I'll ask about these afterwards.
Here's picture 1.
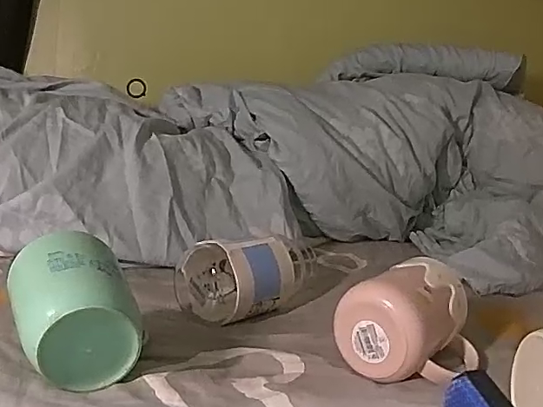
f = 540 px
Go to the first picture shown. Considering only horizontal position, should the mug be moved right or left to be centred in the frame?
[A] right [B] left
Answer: B
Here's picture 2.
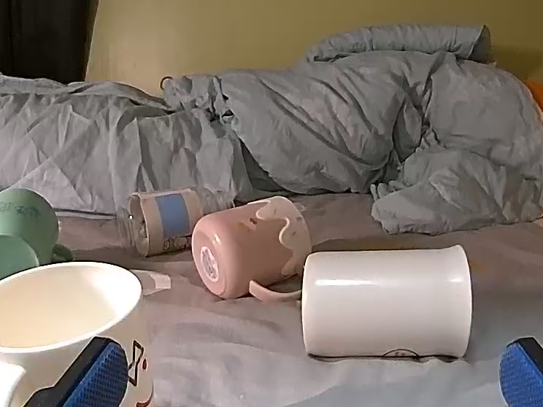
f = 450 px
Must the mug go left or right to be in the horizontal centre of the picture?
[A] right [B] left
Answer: A
